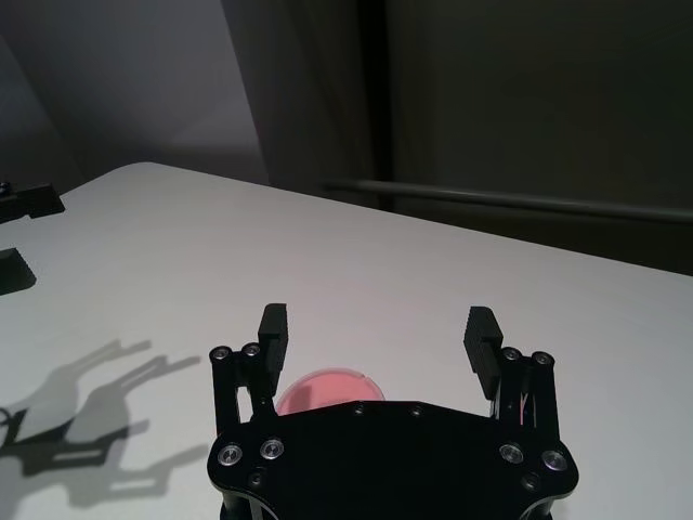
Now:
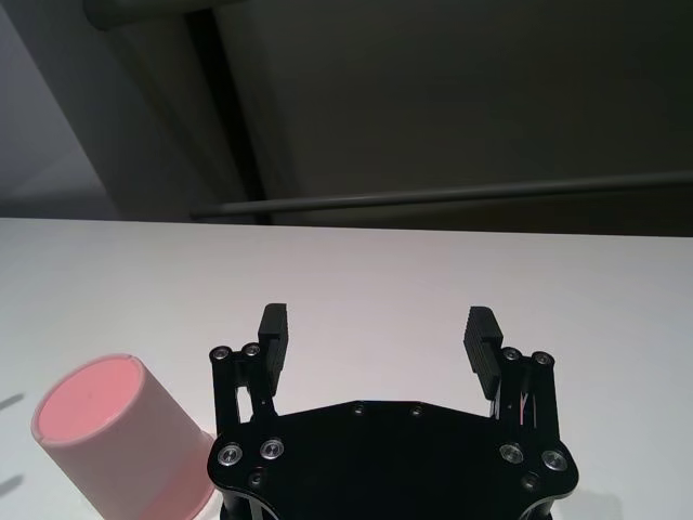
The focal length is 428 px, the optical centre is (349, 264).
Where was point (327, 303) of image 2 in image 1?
[513, 331]
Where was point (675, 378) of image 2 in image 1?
out of view
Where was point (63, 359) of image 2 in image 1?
[229, 325]
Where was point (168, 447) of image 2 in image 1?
hidden
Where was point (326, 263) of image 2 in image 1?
[507, 282]
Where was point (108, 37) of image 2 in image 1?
out of view
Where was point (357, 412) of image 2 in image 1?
on the gripper
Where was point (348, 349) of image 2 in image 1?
hidden
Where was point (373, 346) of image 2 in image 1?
[575, 398]
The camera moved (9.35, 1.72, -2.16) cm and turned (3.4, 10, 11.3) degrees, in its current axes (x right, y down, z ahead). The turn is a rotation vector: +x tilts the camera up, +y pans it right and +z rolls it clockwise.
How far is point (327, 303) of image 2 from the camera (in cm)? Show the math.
In image 1: (513, 331)
Lens distortion: small
With the camera's turn undone = (513, 331) rotated by (-3.4, -10, -11.3) degrees = (445, 328)
Shift in x = 445 − 327 = 118 px
Pixels from centre = 445 − 349 = 96 px
Depth = (focal length × move right − pixels from centre × move ahead) ÷ shift = (428 × 9.35 − 96 × (-2.16)) ÷ 118 = (4001.8 − (-207.36)) ÷ 118 = 4209.16 ÷ 118 = 35.7 cm
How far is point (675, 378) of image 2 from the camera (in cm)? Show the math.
In image 1: out of view, so can't triangulate
Depth by eye ≈ 24.5 cm
